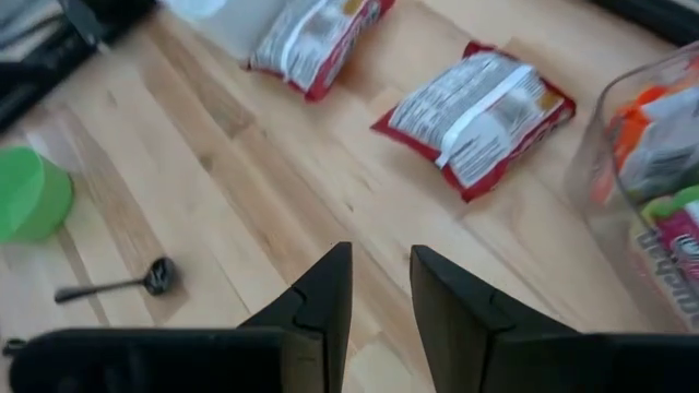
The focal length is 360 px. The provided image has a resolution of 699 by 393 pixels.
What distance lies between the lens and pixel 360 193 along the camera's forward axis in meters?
0.346

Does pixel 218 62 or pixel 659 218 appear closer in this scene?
pixel 659 218

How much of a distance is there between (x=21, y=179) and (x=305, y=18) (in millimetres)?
417

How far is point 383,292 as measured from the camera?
313 mm

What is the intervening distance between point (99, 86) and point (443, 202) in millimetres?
492

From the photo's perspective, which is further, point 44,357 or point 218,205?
point 218,205

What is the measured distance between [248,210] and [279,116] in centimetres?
11.1

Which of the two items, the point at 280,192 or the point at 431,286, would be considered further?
the point at 280,192

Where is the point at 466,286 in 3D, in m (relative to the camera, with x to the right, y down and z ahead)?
(0.025, 0.019, 0.076)

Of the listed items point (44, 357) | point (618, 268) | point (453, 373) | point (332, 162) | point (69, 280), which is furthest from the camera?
point (69, 280)

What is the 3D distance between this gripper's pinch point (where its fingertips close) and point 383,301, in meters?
0.214

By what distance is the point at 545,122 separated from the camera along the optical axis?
0.293 meters

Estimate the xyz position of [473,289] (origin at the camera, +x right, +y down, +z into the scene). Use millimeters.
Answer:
(26, 19, 74)

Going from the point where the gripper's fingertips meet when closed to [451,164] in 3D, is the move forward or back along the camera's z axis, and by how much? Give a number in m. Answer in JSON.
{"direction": "forward", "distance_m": 0.170}

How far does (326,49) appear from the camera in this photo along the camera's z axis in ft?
1.199

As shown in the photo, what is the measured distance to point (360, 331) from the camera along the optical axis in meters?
0.307

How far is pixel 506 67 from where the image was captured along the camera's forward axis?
0.302 metres

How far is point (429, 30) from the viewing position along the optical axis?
383mm

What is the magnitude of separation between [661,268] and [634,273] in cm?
2.9

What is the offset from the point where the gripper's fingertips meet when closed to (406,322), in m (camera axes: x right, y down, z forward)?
(0.038, 0.087, 0.191)

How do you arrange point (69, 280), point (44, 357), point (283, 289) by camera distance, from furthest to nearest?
point (69, 280)
point (283, 289)
point (44, 357)

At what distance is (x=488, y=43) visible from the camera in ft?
1.183

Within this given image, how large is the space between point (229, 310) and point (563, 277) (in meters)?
0.297

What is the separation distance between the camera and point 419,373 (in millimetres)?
286

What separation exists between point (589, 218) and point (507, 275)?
0.258ft

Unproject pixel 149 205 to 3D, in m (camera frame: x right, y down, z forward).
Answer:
(-0.231, 0.008, 0.406)

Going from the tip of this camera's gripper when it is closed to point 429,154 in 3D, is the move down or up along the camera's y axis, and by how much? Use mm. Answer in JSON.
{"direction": "up", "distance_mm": 54}
